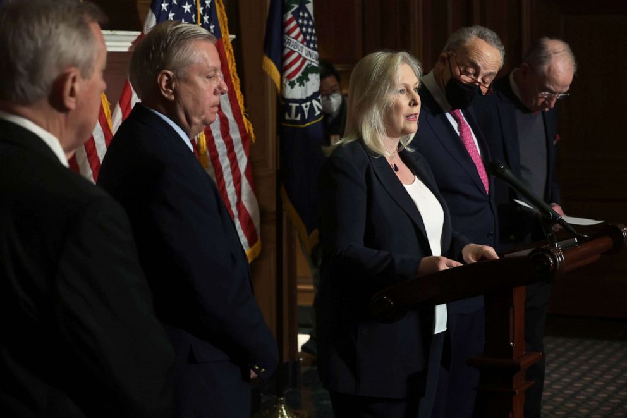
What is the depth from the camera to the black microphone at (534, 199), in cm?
263.1
